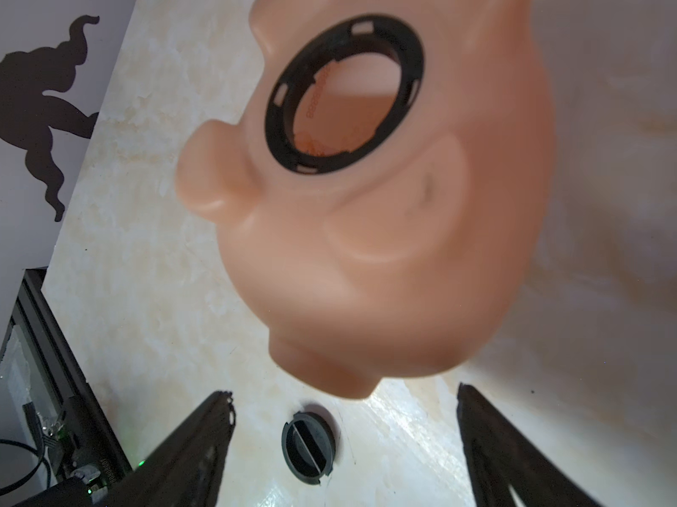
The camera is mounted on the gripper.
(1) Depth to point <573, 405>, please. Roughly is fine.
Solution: Depth: 12 centimetres.
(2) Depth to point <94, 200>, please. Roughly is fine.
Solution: Depth: 33 centimetres.
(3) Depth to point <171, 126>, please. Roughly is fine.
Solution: Depth: 26 centimetres.
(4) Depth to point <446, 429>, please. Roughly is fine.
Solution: Depth: 14 centimetres.
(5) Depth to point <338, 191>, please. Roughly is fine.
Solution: Depth: 7 centimetres.
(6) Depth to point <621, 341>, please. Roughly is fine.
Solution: Depth: 11 centimetres.
